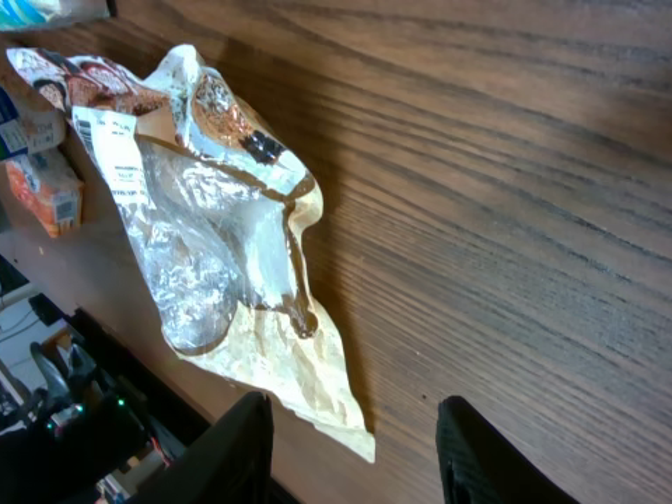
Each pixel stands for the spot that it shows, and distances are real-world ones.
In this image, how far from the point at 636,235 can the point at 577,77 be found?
1.62 inches

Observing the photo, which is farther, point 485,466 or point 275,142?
point 275,142

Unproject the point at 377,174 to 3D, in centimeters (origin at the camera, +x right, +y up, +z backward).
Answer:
(1.4, 2.6, -15.2)

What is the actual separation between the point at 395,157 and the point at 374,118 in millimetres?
14

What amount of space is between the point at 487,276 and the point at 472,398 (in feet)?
0.194

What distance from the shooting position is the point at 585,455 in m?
0.152

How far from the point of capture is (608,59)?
94 millimetres

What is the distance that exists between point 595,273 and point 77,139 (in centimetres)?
30.8

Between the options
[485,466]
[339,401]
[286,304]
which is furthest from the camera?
[339,401]

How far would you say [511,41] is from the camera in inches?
4.14

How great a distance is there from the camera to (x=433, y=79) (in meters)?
0.123

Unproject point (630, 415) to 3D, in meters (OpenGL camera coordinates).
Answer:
(0.090, -0.050, -0.133)

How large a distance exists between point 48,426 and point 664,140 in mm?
496

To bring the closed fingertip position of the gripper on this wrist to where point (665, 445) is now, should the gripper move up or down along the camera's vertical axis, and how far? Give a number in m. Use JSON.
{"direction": "down", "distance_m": 0.023}

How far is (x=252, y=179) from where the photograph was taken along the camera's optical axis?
16.5 centimetres

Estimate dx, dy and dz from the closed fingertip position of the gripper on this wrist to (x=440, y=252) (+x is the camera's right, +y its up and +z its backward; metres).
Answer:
(0.030, 0.034, -0.055)

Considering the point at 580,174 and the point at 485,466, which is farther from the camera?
the point at 580,174

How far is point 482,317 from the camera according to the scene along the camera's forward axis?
0.500 feet

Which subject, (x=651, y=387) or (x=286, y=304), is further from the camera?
(x=286, y=304)

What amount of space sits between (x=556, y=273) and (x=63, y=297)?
22.85 inches

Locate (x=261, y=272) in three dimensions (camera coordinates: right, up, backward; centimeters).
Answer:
(-3.1, -0.9, -19.4)

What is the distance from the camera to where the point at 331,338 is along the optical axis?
20.1 cm

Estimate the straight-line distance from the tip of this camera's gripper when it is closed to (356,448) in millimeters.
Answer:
176

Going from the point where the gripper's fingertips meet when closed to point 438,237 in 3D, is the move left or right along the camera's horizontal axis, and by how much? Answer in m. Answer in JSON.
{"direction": "right", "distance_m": 0.029}

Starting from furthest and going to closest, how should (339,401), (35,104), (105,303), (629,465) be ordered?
(105,303) → (35,104) → (339,401) → (629,465)

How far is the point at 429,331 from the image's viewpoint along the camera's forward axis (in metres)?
0.172

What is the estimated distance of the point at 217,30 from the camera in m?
0.168
